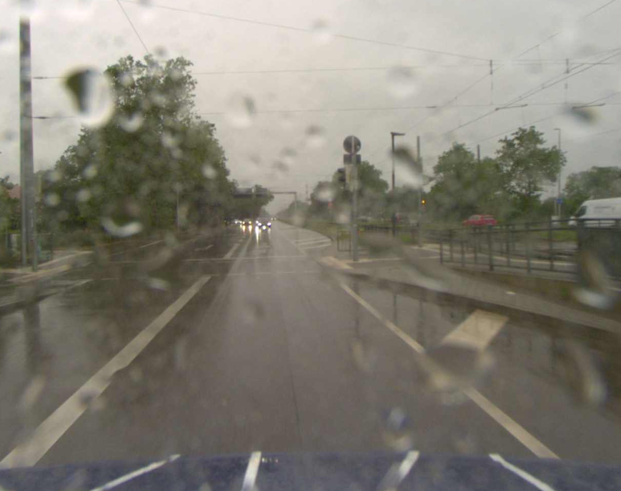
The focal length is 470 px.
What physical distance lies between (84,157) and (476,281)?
236 ft

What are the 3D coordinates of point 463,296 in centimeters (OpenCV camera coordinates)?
(270, 90, 884)

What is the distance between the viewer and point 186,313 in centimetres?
811

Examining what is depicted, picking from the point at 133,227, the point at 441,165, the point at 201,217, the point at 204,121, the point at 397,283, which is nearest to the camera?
the point at 397,283

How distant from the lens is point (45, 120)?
695 inches

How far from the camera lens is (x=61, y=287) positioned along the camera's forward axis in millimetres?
11980

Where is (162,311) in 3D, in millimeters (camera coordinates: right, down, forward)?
(-2789, 1230, 8495)

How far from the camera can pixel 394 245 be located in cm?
2167

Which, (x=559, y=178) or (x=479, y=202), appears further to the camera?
(x=479, y=202)

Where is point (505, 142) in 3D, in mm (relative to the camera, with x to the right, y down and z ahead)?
(22531, -12203, 57250)

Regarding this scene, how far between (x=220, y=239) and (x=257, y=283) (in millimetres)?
68459

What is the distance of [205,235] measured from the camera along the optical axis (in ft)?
135

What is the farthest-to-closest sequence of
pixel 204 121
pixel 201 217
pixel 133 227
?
pixel 201 217, pixel 204 121, pixel 133 227

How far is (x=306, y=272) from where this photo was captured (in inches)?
531

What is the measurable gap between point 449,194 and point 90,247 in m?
65.0

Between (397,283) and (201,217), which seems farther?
(201,217)

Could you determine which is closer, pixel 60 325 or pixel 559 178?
pixel 60 325

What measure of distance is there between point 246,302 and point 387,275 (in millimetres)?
4435

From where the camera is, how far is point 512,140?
56.2 metres

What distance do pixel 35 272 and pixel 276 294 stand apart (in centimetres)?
908

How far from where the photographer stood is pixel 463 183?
6841 centimetres

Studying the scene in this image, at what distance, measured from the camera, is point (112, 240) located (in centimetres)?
2630

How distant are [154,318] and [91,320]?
43.7 inches
